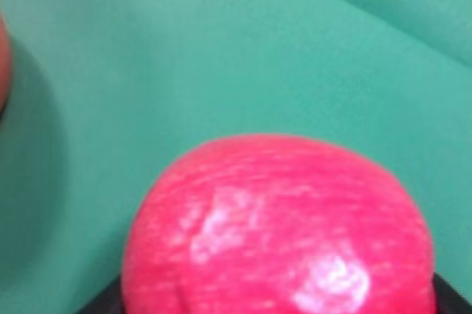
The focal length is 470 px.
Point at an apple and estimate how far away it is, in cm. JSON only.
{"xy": [278, 263], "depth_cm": 8.4}
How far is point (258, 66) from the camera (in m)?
0.154
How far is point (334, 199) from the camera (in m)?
0.091
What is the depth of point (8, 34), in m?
0.160
